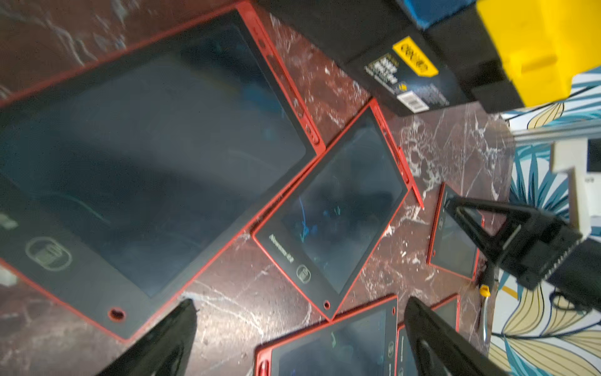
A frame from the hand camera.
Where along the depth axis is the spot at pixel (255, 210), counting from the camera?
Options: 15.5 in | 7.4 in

7.4 in

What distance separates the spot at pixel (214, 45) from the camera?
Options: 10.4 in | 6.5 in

6.5 in

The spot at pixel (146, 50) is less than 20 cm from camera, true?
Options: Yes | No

Yes

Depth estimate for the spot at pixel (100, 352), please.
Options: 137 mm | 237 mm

137 mm

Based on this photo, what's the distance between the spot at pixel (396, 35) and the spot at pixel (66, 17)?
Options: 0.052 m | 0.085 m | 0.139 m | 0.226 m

0.226 m

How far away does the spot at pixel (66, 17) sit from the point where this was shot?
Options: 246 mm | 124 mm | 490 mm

124 mm

